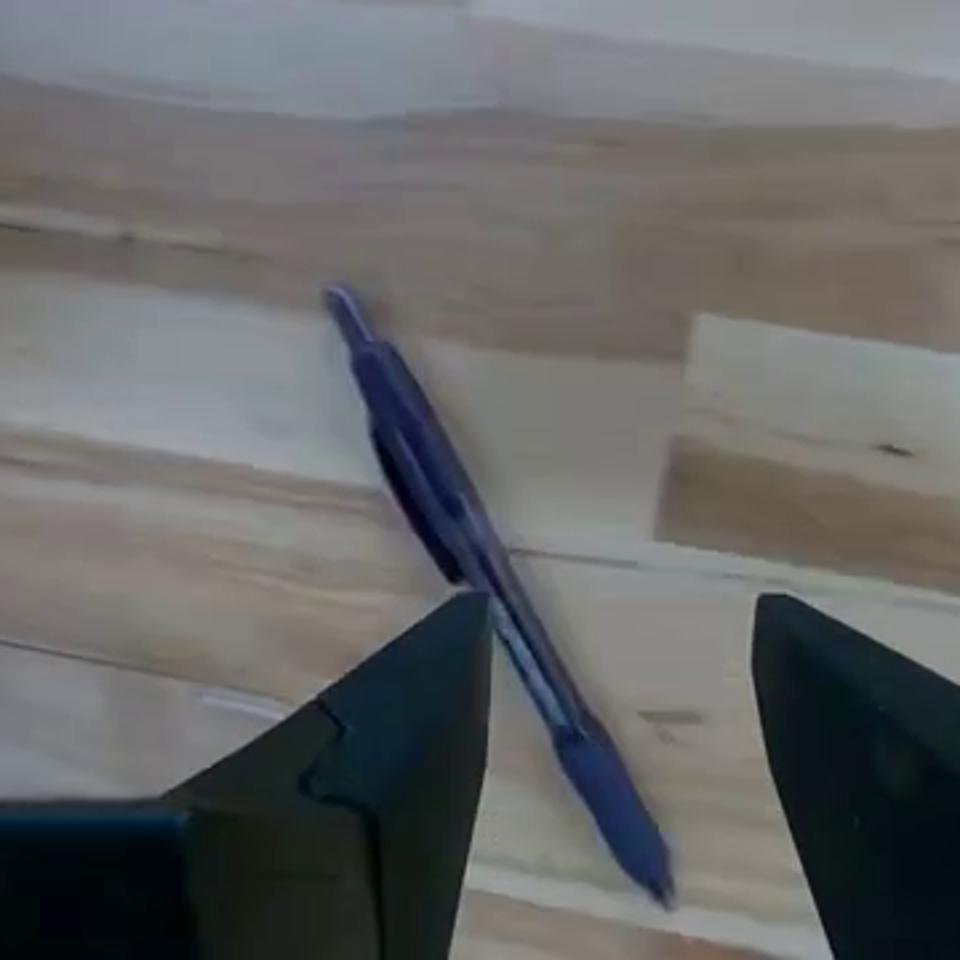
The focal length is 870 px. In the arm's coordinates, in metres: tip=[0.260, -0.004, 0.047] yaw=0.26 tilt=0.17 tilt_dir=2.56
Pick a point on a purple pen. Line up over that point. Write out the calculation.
Purple pen: at (473, 545)
Where the gripper would land: (646, 513)
Gap right in the picture ≈ -0.035 m
Gap up in the picture ≈ -0.007 m
Picture right, in the arm's axes = (cos(yaw), sin(yaw)) = (cos(0.26), sin(0.26)) = (0.966, 0.257)
Picture up, in the arm's axes = (-sin(yaw), cos(yaw)) = (-0.257, 0.966)
Move = gap right × picture right + gap up × picture up = -0.035 × (0.966, 0.257) + (-0.007) × (-0.257, 0.966) = (-0.032, -0.016) m
Target = tip + move = (0.260, -0.004) + (-0.032, -0.016) = (0.228, -0.020) m
Length of the move = √((-0.032)² + (-0.016)²) = 0.036 m
Lined up to begin with (within 0.02 m)? 0.036 ≥ 0.02, so no
